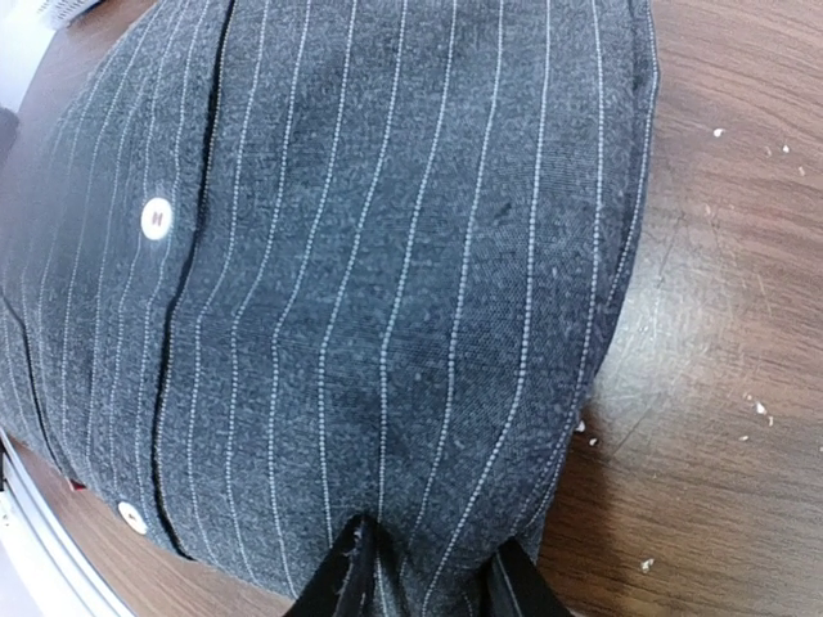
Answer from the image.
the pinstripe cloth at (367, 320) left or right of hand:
left
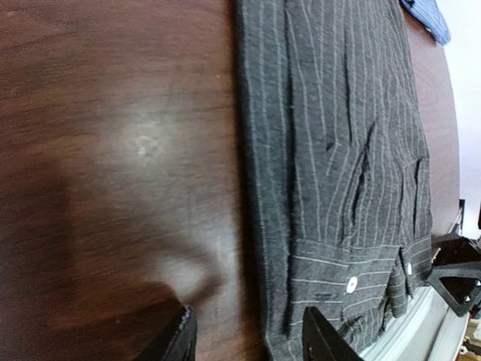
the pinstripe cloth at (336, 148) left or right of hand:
right
